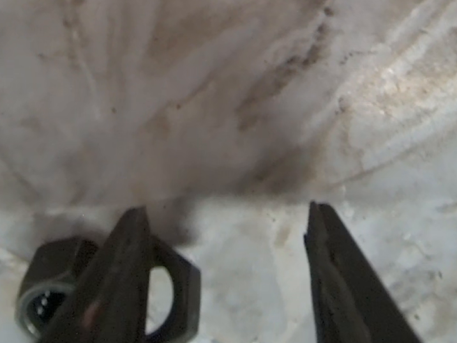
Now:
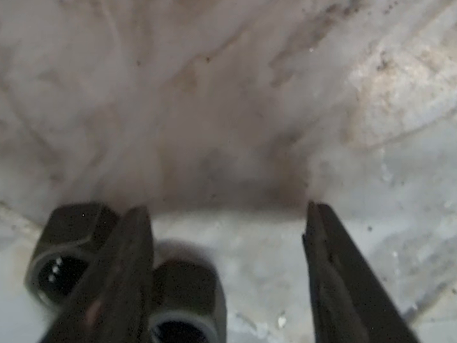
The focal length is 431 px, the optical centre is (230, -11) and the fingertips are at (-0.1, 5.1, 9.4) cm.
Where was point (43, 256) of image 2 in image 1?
[29, 292]
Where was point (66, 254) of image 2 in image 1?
[49, 288]
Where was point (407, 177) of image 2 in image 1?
[368, 212]
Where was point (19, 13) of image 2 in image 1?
[1, 65]
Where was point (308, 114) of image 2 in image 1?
[273, 154]
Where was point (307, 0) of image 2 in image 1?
[269, 52]
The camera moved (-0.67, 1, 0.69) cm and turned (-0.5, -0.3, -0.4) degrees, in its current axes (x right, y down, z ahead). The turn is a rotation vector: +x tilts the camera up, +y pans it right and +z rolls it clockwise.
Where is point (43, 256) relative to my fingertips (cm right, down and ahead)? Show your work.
Same point in image 1: (29, 292)
Lens distortion: small, but non-square pixels can throw off triangulation
Depth ≈ 9.4 cm
Right of the camera ≈ -4.1 cm
Down from the camera ≈ 5.4 cm
Offset = (right, down, depth) - fingertips = (-4.1, 5.4, 9.4) - (-0.1, 5.1, 9.4) = (-4.0, 0.3, 0.0) cm
Between the fingers? maybe
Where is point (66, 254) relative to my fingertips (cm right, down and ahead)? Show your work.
Same point in image 1: (49, 288)
Lens distortion: small, but non-square pixels can throw off triangulation
Depth ≈ 9.4 cm
Right of the camera ≈ -3.6 cm
Down from the camera ≈ 5.4 cm
Offset = (right, down, depth) - fingertips = (-3.6, 5.4, 9.4) - (-0.1, 5.1, 9.4) = (-3.5, 0.3, 0.0) cm
Between the fingers? maybe
